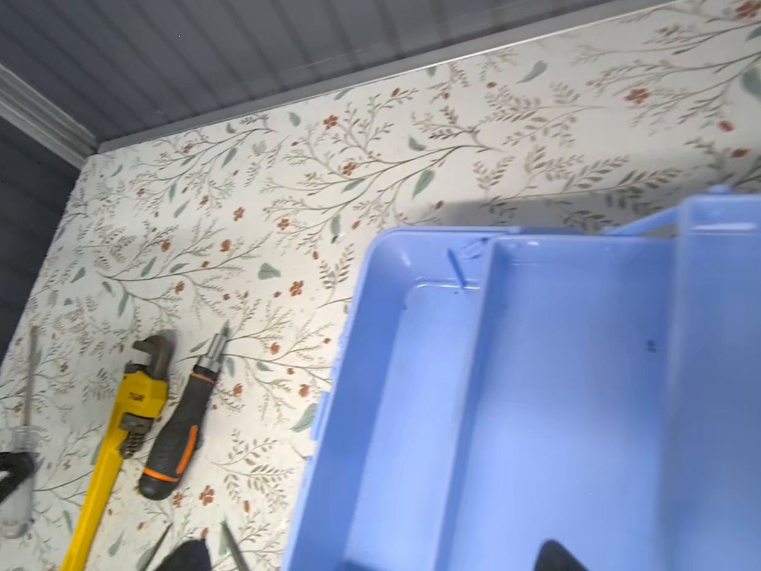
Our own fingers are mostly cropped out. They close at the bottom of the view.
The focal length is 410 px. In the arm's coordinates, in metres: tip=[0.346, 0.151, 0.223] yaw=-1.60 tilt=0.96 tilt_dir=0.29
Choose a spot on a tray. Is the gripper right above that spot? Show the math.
Tray: at (567, 385)
Spot straight below the gripper: (476, 543)
Error right in the image ~ 0.055 m
Error up in the image ~ 0.070 m
Image right, in the arm's axes = (cos(yaw), sin(yaw)) = (cos(-1.60), sin(-1.60)) = (-0.029, -1.000)
Image up, in the arm's axes = (-sin(yaw), cos(yaw)) = (1.000, -0.029)
Move = error right * image right + error up * image up = 0.055 * (-0.029, -1.000) + 0.070 * (1.000, -0.029) = (0.068, -0.057) m
New position = tip + move = (0.346, 0.151) + (0.068, -0.057) = (0.414, 0.094) m
Distance to move = sqrt(0.068**2 + (-0.057)**2) = 0.089 m
Lined up (within 0.02 m)? 0.089 >= 0.02, so no
